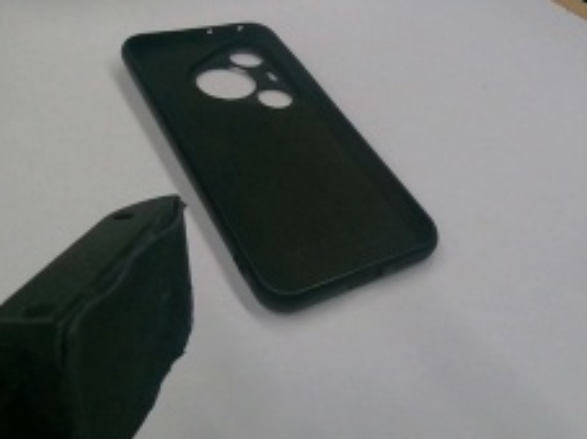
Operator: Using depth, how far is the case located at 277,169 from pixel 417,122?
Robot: ~3.4 in.
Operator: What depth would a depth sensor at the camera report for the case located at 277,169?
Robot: ~9.6 in.
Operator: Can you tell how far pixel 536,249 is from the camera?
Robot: ~9.1 in.
